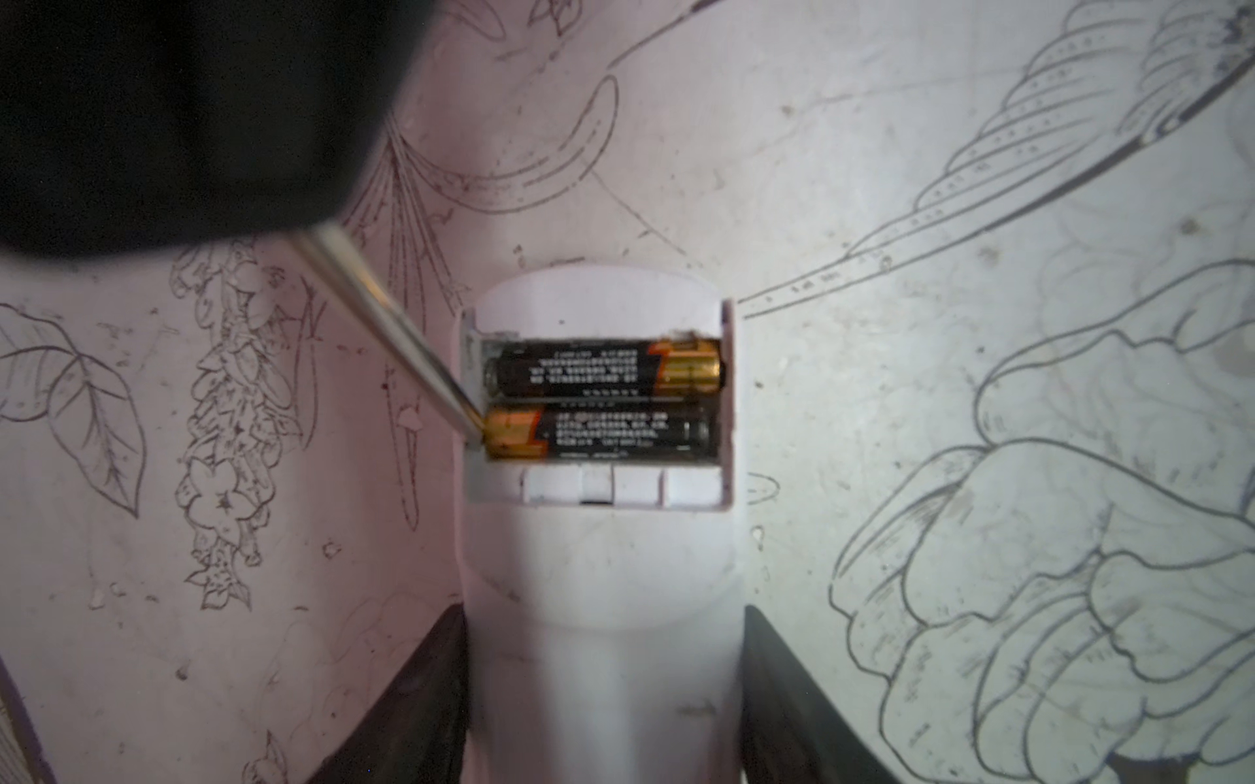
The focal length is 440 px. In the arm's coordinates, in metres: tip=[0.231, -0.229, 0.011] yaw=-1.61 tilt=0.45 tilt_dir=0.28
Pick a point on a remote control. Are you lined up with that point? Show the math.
Remote control: at (598, 645)
Where the gripper would land: (598, 637)
Gap right in the image ~ 0.002 m
Gap up in the image ~ 0.006 m
Image right, in the arm's axes = (cos(yaw), sin(yaw)) = (cos(-1.61), sin(-1.61)) = (-0.039, -0.999)
Image up, in the arm's axes = (-sin(yaw), cos(yaw)) = (0.999, -0.039)
Move = gap right * image right + gap up * image up = 0.002 * (-0.039, -0.999) + 0.006 * (0.999, -0.039) = (0.006, -0.002) m
Goal = tip + move = (0.231, -0.229) + (0.006, -0.002) = (0.237, -0.231) m
Distance to move = sqrt(0.006**2 + (-0.002)**2) = 0.006 m
Lined up (within 0.02 m)? 0.006 < 0.02, so yes
